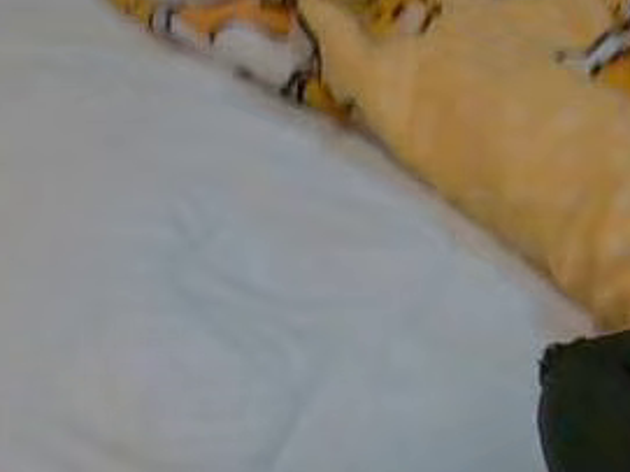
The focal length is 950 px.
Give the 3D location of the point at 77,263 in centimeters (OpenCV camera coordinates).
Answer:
(-12.6, 1.5, 49.1)

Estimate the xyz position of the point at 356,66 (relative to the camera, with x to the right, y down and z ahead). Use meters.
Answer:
(0.024, -0.103, 0.595)

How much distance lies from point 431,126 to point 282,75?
0.136 meters

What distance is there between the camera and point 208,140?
1.958ft

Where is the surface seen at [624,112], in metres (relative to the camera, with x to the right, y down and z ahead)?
(0.159, -0.063, 0.524)

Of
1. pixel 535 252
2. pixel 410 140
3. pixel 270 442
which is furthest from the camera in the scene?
pixel 410 140

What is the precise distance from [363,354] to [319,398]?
35 millimetres

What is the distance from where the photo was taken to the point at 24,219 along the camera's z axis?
1.715 ft

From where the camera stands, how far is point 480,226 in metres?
0.518

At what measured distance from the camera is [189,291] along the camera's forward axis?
1.557 ft

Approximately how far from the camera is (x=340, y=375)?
1.429 feet

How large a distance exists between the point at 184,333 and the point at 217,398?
0.146ft

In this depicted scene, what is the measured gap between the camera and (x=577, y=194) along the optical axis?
484 mm

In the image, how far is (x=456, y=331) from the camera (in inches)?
18.30

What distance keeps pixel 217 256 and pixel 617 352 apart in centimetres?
41.3

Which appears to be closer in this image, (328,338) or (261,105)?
(328,338)

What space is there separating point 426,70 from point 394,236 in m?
0.123

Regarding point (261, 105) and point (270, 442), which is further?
point (261, 105)

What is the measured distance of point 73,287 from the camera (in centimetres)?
47.5

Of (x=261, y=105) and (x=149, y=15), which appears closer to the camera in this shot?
(x=261, y=105)

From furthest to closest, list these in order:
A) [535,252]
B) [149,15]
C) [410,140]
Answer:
1. [149,15]
2. [410,140]
3. [535,252]

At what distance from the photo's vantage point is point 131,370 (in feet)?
1.405

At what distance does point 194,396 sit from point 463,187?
0.193 meters
